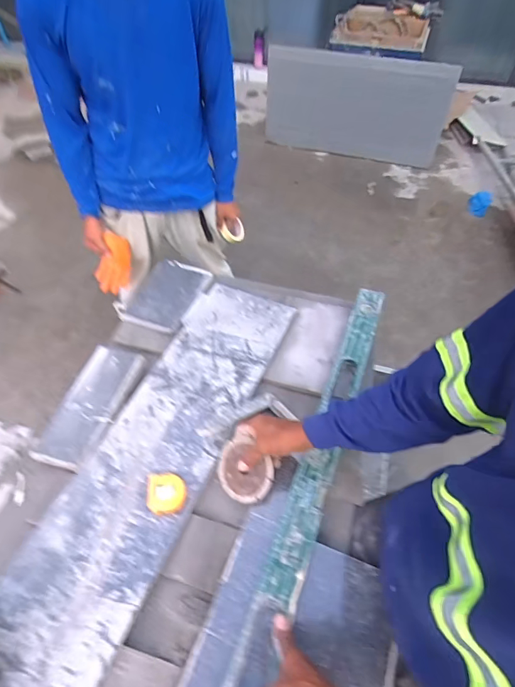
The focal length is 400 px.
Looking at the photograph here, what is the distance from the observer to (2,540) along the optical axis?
671 mm

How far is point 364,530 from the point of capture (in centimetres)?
65.0

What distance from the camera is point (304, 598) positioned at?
580 mm

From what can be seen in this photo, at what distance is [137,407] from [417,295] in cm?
171.6

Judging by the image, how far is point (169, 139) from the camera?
1063 mm

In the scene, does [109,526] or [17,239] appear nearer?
[109,526]

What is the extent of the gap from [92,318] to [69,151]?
2.885 feet

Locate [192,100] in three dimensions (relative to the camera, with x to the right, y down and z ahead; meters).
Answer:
(-0.168, -0.629, 1.041)

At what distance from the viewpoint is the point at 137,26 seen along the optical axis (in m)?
0.871

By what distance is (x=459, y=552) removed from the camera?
37.7 centimetres

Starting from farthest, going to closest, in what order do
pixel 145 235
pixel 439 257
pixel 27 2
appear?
1. pixel 439 257
2. pixel 145 235
3. pixel 27 2

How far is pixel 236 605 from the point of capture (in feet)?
1.888

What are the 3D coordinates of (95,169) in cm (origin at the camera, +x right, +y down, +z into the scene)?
(-44.3, -47.5, 109.7)

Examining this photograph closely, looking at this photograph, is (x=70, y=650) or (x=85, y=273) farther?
(x=85, y=273)

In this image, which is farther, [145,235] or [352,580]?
[145,235]

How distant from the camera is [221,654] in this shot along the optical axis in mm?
544

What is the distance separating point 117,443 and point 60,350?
4.047 feet

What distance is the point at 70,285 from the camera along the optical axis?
1948 mm

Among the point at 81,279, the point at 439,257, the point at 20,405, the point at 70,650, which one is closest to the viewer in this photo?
the point at 70,650

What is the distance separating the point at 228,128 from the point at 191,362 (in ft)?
2.387

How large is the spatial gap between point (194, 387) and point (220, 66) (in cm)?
81.7

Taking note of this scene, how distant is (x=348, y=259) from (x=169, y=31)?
152.1cm

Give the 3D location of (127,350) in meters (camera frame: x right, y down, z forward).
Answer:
(-0.280, 0.016, 0.866)
